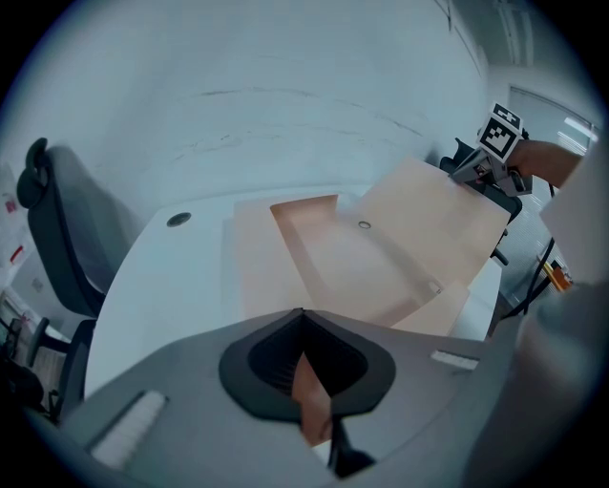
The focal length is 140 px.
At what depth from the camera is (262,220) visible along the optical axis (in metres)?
0.21

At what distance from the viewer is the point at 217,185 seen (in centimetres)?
38.3

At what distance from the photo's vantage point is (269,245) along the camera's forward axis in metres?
0.17

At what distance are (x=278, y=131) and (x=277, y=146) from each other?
4.6 centimetres

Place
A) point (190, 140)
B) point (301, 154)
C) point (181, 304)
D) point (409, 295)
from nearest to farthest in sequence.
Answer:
point (181, 304)
point (409, 295)
point (190, 140)
point (301, 154)

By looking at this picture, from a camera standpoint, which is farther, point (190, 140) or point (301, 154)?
point (301, 154)

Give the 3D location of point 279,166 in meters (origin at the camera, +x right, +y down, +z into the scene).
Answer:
(-0.082, -0.250, 0.427)

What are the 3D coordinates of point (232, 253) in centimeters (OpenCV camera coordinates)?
(-12.6, 1.7, 23.7)

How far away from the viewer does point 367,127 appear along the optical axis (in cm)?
43.9

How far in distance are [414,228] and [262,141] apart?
1.497 ft

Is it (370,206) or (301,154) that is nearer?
(370,206)

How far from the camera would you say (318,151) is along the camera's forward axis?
1.447ft

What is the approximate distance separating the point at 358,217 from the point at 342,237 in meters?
0.10

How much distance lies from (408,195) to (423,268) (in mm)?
163

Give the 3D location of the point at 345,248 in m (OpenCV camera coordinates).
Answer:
(0.075, 0.009, 0.261)

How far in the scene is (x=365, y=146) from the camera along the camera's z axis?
1.599 feet

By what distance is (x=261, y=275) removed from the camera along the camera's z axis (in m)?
0.14

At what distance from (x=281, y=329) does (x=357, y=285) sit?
16.1cm

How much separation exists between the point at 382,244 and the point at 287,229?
0.645 ft

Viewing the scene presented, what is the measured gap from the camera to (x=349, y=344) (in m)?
0.06

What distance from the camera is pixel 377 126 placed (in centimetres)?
44.6

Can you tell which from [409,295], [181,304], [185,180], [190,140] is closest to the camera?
[181,304]

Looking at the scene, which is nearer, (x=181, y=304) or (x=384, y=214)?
(x=181, y=304)
